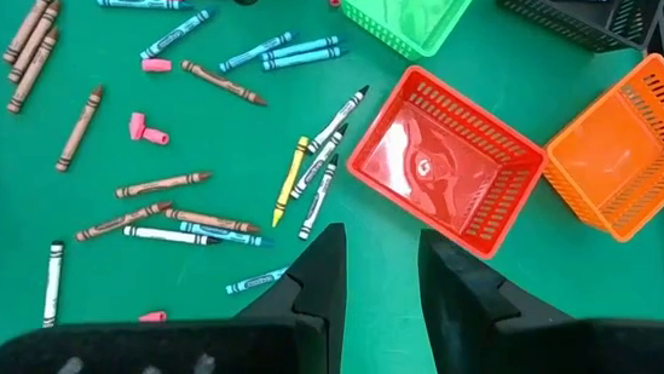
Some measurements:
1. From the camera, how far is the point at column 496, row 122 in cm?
About 34.3 cm.
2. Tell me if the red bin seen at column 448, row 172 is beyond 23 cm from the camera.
Yes.
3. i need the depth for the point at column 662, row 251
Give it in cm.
About 39.8 cm.
